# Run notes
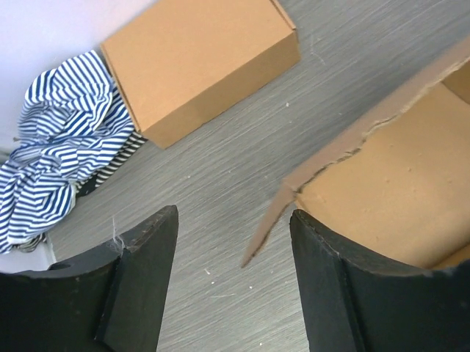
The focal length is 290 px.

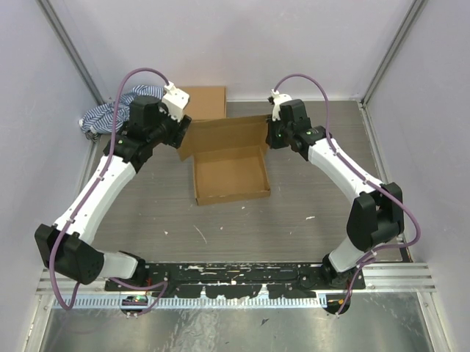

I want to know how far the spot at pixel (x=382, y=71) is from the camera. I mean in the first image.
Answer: 39.7 cm.
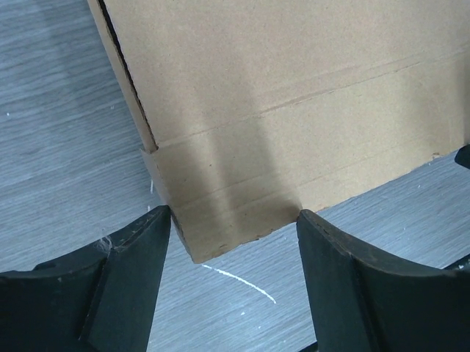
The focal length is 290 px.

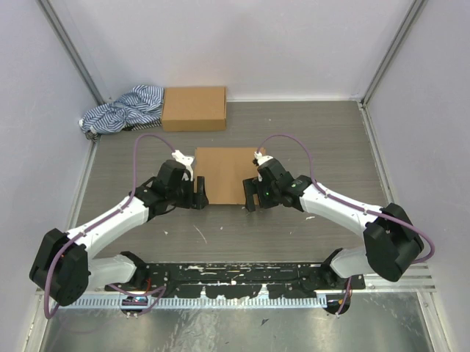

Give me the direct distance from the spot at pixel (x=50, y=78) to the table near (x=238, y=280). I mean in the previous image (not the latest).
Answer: 19.7 cm.
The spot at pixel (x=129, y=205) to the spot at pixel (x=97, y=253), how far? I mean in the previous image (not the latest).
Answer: 12.0 cm.
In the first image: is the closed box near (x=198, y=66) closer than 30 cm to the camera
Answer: No.
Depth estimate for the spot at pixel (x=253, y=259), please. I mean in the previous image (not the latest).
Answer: 23.8 cm.
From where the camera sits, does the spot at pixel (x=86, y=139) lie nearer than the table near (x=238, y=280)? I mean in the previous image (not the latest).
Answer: Yes.
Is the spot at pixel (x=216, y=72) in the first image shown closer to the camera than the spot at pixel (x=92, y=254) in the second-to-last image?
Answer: No.
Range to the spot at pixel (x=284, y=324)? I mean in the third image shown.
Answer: 26.1 cm.
